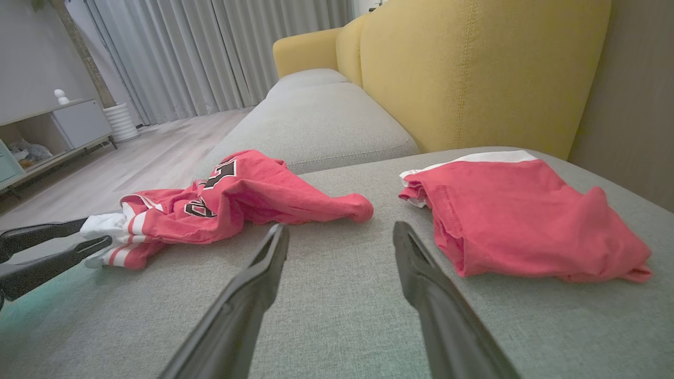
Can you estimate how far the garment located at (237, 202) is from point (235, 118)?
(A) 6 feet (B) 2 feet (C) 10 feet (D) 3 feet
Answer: C
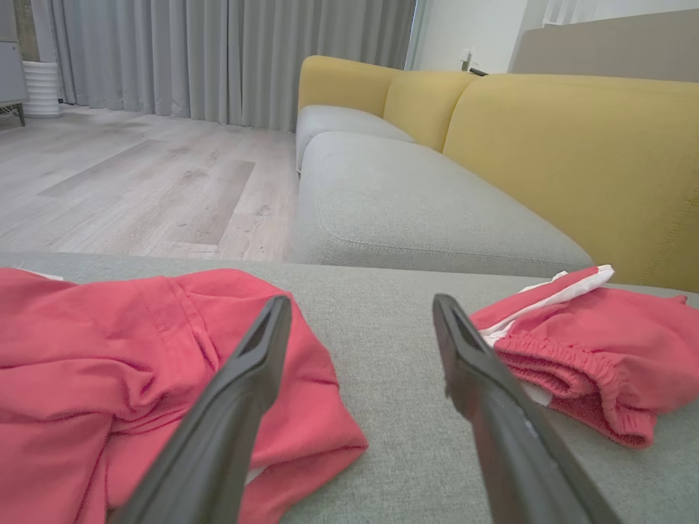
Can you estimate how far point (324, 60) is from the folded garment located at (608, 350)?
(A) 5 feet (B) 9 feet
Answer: B
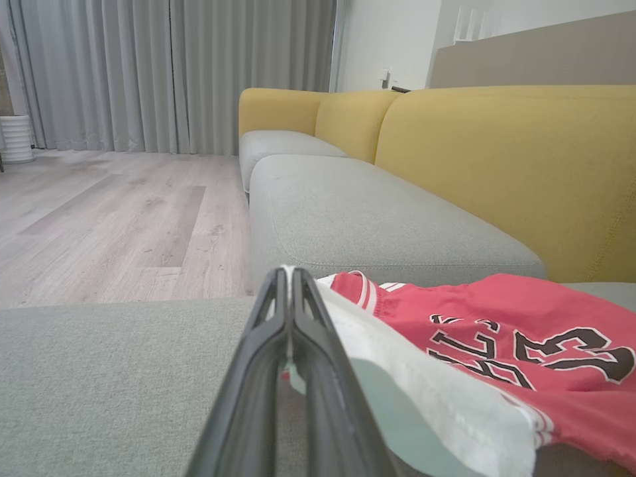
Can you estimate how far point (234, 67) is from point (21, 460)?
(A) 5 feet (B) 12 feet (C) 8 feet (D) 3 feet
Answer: B
